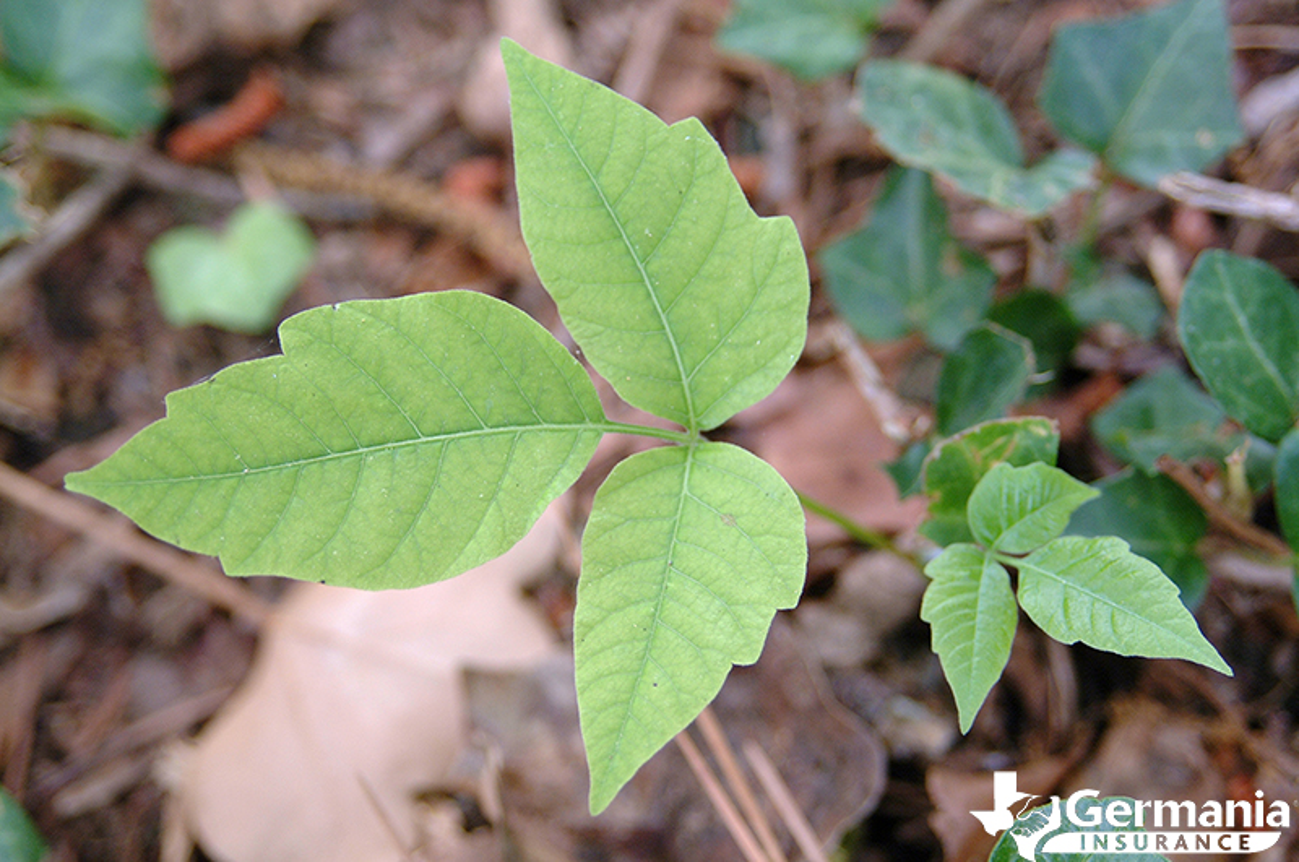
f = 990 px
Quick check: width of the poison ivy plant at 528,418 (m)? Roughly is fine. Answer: 0.10 m.
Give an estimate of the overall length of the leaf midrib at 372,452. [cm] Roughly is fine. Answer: 7 cm.
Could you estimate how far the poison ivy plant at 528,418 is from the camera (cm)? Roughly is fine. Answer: 13 cm.
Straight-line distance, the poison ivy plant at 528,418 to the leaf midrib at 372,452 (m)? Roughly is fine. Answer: 0.02 m.
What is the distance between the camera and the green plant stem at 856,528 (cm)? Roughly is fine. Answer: 17 cm.
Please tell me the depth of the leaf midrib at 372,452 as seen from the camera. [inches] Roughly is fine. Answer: 5 in.
